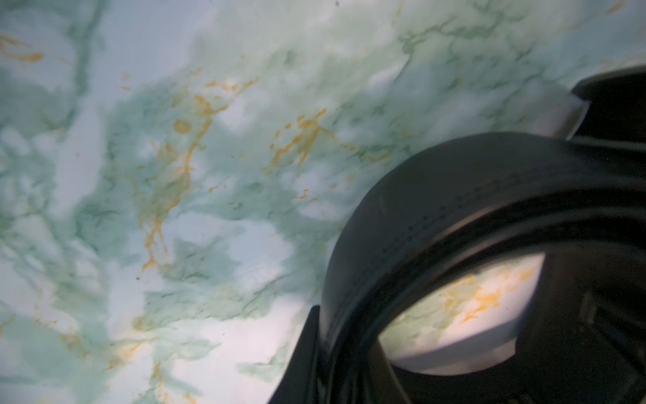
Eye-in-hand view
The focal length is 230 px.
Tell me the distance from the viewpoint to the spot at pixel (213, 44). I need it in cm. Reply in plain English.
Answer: Approximately 6.2 centimeters.
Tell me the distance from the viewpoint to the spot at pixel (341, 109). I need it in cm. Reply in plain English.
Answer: Approximately 6.9 centimeters.
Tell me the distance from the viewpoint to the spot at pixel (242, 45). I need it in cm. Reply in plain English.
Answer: Approximately 6.2 centimeters.
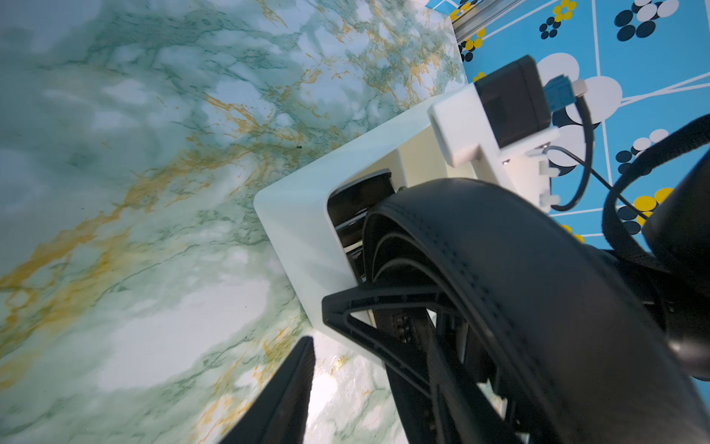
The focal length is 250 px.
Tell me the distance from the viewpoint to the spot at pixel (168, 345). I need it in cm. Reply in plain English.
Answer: Approximately 13.6 centimeters.
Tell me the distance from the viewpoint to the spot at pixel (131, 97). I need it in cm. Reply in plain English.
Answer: Approximately 14.1 centimeters.
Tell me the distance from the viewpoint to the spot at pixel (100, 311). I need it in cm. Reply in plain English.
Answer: Approximately 12.1 centimeters.
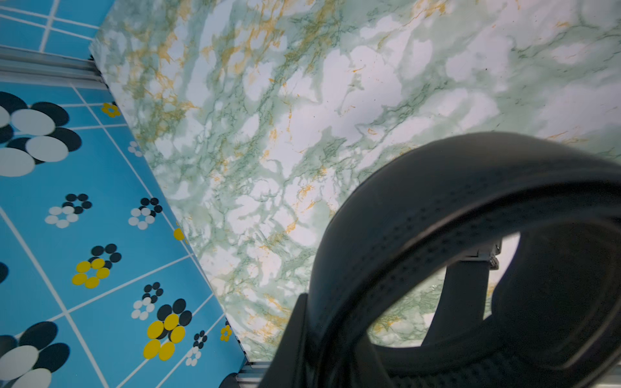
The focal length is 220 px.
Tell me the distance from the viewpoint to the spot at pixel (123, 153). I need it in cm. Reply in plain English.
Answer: Approximately 46.2 centimeters.
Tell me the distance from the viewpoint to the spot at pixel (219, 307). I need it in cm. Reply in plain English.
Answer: Approximately 49.7 centimeters.
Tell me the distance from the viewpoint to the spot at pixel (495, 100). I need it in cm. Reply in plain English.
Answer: Approximately 22.3 centimeters.
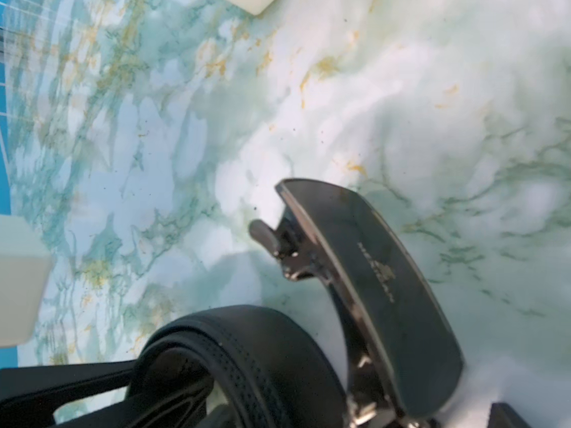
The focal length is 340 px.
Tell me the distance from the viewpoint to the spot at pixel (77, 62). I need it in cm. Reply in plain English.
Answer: Approximately 36.0 centimeters.
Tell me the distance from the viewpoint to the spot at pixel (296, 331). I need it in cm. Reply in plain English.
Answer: Approximately 13.9 centimeters.
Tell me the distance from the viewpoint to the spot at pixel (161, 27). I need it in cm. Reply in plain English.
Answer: Approximately 24.1 centimeters.
